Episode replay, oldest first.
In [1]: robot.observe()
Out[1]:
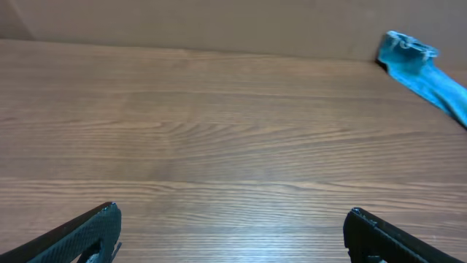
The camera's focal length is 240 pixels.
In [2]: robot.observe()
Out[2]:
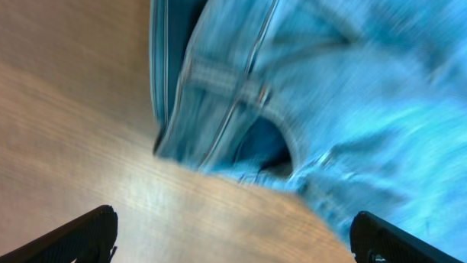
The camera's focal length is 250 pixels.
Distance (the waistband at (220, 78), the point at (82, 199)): 6.8 inches
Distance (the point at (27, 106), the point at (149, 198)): 4.9 inches
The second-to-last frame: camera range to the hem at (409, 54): 23.3 inches
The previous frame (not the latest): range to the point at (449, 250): 13.3 inches
